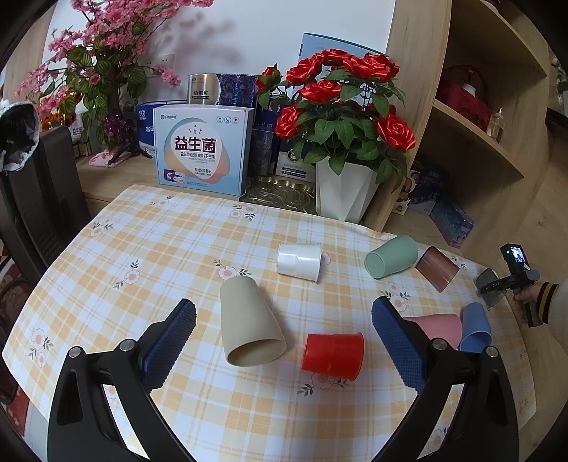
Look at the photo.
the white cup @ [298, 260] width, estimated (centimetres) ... 6.5
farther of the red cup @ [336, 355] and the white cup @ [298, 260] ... white cup
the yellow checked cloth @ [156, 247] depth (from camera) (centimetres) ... 35.3
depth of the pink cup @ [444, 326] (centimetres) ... 24.1
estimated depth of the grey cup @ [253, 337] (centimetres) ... 19.9
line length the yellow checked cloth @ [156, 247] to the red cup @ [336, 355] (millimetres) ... 340
